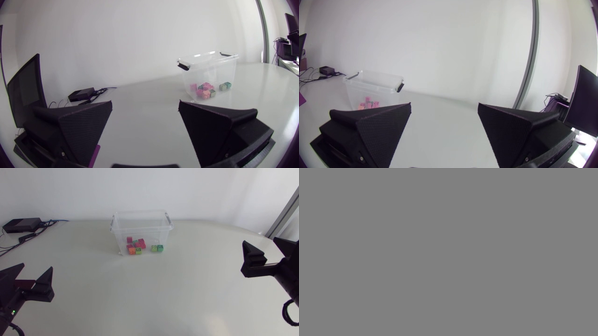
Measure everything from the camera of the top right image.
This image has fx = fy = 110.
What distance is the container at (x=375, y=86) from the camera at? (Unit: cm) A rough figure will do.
It's 35 centimetres away.
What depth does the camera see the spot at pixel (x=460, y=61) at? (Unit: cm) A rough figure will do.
Depth: 76 centimetres.
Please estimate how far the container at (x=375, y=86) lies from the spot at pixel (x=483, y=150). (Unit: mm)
Best guess: 502 millimetres.
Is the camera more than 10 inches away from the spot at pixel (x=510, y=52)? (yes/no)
Yes
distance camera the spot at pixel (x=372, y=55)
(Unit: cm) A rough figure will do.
Looks like 70 centimetres.
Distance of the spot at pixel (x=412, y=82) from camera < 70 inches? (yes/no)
Yes
